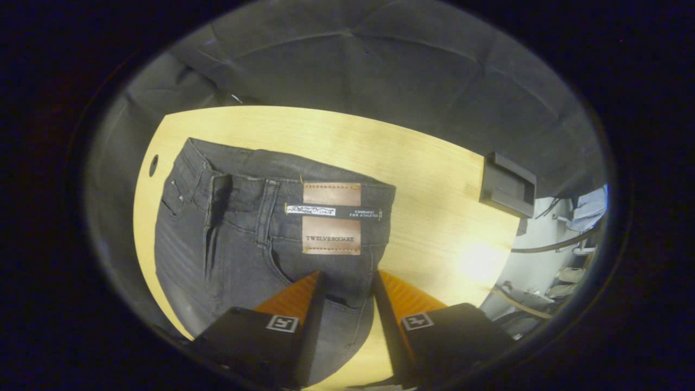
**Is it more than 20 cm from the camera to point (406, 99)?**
Yes

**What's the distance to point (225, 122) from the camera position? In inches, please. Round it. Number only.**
7

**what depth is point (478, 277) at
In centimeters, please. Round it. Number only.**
13

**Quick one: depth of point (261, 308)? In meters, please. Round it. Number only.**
0.07

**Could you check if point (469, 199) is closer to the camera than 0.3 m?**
Yes

